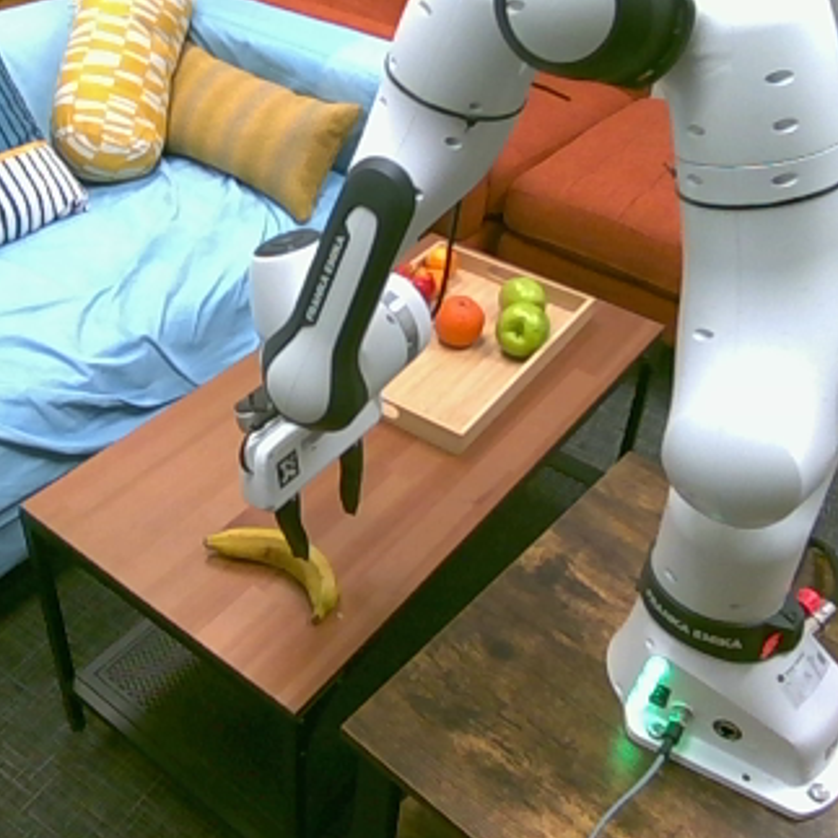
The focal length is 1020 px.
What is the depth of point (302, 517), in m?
1.057
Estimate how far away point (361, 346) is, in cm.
83.8
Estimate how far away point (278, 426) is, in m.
1.005
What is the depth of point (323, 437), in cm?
104.6
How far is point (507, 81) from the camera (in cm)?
73.3
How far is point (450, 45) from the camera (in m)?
0.714
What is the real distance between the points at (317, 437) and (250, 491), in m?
0.092
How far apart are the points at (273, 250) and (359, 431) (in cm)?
25.2
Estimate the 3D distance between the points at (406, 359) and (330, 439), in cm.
18.0
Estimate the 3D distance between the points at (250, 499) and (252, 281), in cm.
21.8
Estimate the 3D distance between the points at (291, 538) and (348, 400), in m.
0.285
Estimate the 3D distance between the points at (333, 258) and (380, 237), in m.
0.046
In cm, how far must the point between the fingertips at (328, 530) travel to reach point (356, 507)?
4.3
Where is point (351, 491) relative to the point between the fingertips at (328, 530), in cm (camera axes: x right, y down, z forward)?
2.6, -4.1, 0.9
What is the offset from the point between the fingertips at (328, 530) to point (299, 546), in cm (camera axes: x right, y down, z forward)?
-3.1, 0.8, -4.3
